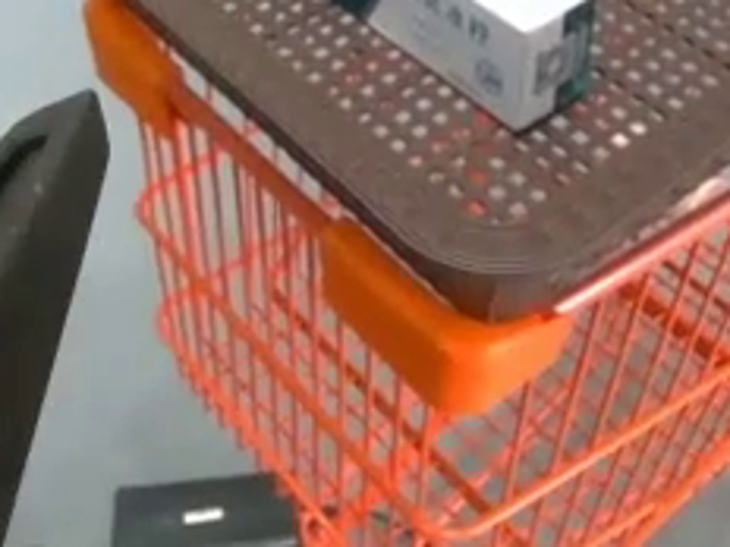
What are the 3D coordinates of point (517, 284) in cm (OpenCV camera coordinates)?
(4.2, 0.3, 28.2)

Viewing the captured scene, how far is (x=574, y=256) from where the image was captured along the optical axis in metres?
0.280

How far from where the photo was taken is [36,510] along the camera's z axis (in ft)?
3.635

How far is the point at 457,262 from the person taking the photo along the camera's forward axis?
11.03 inches

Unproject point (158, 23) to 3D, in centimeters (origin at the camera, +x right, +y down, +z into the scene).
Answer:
(-7.2, -8.8, 35.9)

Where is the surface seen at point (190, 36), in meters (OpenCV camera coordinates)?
(-0.059, -0.081, 0.347)

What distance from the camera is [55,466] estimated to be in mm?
1140

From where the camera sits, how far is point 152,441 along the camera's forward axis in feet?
3.752

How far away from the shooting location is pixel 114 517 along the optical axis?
41.52 inches

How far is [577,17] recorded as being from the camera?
379mm

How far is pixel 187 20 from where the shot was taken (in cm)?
35.1

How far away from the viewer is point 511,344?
1.026 ft
